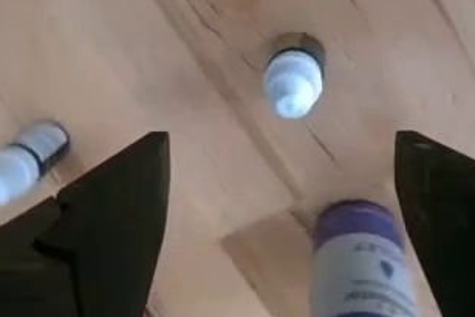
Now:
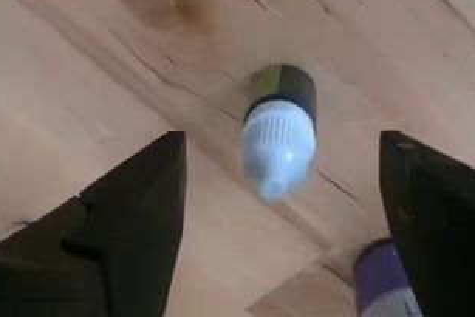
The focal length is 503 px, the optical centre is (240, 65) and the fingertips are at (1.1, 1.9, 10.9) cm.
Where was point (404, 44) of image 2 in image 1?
[404, 39]
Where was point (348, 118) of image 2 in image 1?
[345, 89]
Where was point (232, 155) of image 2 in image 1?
[243, 99]
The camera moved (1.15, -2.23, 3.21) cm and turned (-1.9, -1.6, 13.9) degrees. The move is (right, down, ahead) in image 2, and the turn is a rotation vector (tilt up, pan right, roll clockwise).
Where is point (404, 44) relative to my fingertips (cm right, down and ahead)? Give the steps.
In image 1: (404, 39)
Lens distortion: small
With the camera's turn undone = (404, 39) rotated by (1.9, 1.6, -13.9) degrees = (407, -19)
Shift in y = -19 - 44 = -63 px
Pixels from centre = -19 - 65 = -84 px
Depth = (focal length * move down - pixels from centre * move ahead) / shift = (503 * (-2.23) - (-84) * 3.21) / (-63) = (-1121.69 - (-269.64)) / (-63) = -852.05 / (-63) = 13.5 cm
Right of the camera = (x - centre x) * depth / focal length = (404 - 240) * 13.5 / 503 = 4.4 cm
Down from the camera = (y - centre y) * depth / focal length = (44 - 65) * 13.5 / 503 = -0.6 cm
From the fingertips = (right, down, depth) - fingertips = (4.4, -0.6, 13.5) - (1.1, 1.9, 10.9) = (3.3, -2.5, 2.6) cm
Between the fingers? no
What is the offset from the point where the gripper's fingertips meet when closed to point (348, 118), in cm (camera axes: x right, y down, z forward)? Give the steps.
In image 1: (345, 89)
Lens distortion: small
With the camera's turn undone = (345, 89) rotated by (1.9, 1.6, -13.9) degrees = (360, 45)
Shift in y = 45 - 118 = -73 px
Pixels from centre = 45 - 65 = -20 px
Depth = (focal length * move down - pixels from centre * move ahead) / shift = (503 * (-2.23) - (-20) * 3.21) / (-73) = (-1121.69 - (-64.2)) / (-73) = -1057.49 / (-73) = 14.5 cm
Right of the camera = (x - centre x) * depth / focal length = (348 - 240) * 14.5 / 503 = 3.1 cm
Down from the camera = (y - centre y) * depth / focal length = (118 - 65) * 14.5 / 503 = 1.5 cm
From the fingertips = (right, down, depth) - fingertips = (3.1, 1.5, 14.5) - (1.1, 1.9, 10.9) = (2.0, -0.4, 3.6) cm
Between the fingers? no
